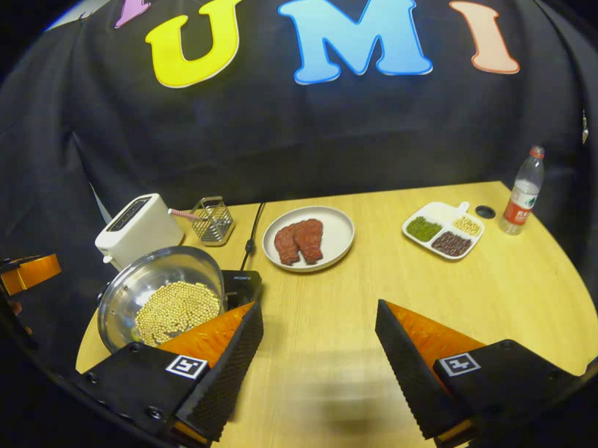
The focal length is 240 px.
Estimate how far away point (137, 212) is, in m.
0.472
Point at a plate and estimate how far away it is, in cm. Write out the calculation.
Pixel: (337, 224)
Endpoints: (265, 255), (352, 222)
Size in pixels = sqrt((352 - 265)^2 + (255 - 222)^2) = 93 px
True size: about 21.5 cm
Depth = focal length * true size / size in pixels = 240 * 21.5 / 93 = 55.5 cm
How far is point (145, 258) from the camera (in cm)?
35.3
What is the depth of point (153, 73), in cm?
46.5
